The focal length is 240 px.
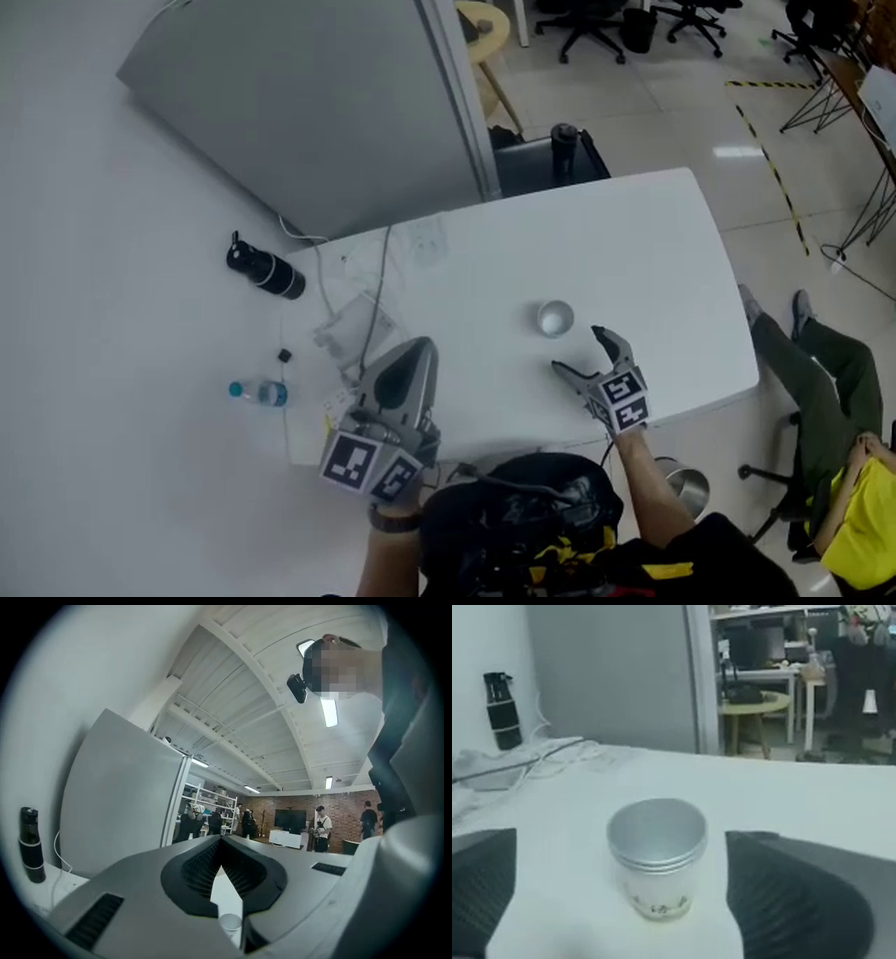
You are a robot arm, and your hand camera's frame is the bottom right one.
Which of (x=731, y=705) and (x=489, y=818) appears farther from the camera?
(x=731, y=705)

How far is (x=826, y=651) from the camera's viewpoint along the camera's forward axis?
2.029m

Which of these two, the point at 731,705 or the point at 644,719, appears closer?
the point at 644,719

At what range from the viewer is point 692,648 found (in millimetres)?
515

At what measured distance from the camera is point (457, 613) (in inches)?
15.84

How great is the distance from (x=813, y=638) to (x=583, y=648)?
7.726 feet

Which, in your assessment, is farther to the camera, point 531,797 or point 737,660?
point 737,660

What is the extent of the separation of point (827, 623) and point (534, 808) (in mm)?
2791

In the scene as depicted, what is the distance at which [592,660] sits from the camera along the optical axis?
589 millimetres

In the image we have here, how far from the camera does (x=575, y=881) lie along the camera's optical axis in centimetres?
26.7

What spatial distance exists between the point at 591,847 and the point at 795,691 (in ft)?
9.224

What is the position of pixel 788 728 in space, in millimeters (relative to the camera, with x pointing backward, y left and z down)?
(-2456, -1218, -511)

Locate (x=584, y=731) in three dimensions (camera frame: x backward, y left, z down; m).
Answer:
(-0.715, 0.283, -0.156)

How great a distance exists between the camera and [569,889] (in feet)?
0.843

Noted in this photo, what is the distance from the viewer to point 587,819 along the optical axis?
366 millimetres

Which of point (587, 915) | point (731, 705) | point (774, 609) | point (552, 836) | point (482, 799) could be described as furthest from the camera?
point (774, 609)

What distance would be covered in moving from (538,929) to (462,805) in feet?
0.990

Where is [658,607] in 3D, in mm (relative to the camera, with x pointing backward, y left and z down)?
(-481, 19, -420)

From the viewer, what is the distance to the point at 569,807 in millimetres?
395

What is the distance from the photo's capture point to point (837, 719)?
66.22 inches

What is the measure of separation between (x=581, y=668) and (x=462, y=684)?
39.1 cm

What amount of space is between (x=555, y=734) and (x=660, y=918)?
0.727 metres

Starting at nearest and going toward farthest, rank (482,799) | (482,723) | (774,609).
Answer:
(482,799), (482,723), (774,609)
